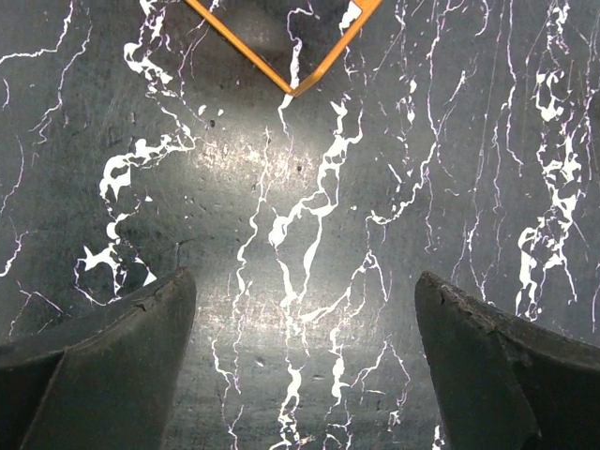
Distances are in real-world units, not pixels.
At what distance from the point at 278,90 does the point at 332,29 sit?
5.9 centimetres

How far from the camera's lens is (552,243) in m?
0.346

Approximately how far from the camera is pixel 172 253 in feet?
0.844

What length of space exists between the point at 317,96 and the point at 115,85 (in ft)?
0.416

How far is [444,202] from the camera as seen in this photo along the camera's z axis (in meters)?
0.312

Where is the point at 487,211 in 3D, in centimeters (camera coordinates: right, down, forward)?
(15.3, -1.1, 32.4)

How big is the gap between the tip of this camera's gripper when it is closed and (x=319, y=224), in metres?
0.136

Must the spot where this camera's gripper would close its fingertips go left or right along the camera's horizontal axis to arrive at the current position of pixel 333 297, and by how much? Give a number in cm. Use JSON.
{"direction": "right", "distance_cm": 2.2}

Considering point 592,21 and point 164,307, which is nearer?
point 164,307

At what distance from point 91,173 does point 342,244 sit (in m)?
0.167

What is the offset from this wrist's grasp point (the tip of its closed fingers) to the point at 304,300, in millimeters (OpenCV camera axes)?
(2, 34, 135)

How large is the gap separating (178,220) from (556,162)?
12.39 inches

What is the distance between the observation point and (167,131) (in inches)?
9.94

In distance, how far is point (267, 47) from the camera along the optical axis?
0.876 feet

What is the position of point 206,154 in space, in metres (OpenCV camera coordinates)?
(-0.059, -0.045, 0.260)

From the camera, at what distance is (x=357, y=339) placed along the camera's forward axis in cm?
29.7

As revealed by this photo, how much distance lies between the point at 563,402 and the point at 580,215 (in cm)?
36.3

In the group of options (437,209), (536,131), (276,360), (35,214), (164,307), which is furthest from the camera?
(536,131)

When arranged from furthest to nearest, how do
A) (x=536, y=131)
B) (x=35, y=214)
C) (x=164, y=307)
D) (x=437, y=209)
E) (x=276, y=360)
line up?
(x=536, y=131) > (x=437, y=209) > (x=276, y=360) > (x=35, y=214) > (x=164, y=307)

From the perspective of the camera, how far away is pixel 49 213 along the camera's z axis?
23.7cm

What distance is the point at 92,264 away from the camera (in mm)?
244

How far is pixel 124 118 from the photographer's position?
24.5cm

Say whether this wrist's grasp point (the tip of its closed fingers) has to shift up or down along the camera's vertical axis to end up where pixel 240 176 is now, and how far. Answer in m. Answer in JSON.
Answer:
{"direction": "up", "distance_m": 0.051}

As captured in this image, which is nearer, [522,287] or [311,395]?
[311,395]

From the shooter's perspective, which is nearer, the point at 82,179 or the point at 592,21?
the point at 82,179

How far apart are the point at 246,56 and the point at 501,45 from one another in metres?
0.208

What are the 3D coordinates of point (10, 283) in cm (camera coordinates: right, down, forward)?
(-16.5, 3.4, 23.3)
